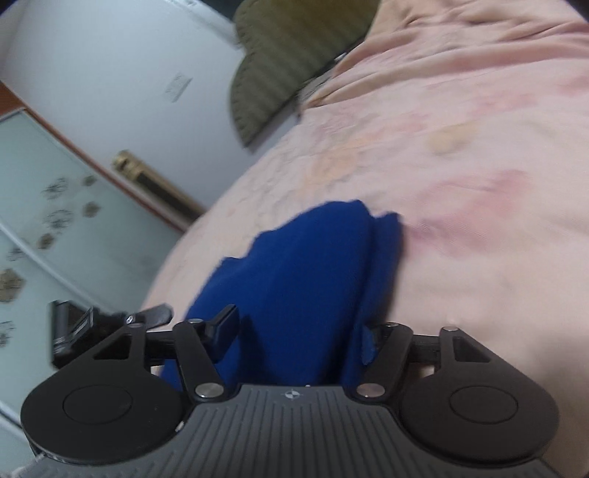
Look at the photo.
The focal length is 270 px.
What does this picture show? A black two-fingered gripper is at a blue cloth on a bed with a pale pink patterned cover, with a padded headboard and a wall behind, in a view that is tilted.
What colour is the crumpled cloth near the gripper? Dark blue
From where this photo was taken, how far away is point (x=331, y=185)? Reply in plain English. Point (x=331, y=185) is at a depth of 25.3 centimeters.
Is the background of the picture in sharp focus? No, the background is somewhat blurry, while the gripper in the foreground is sharper.
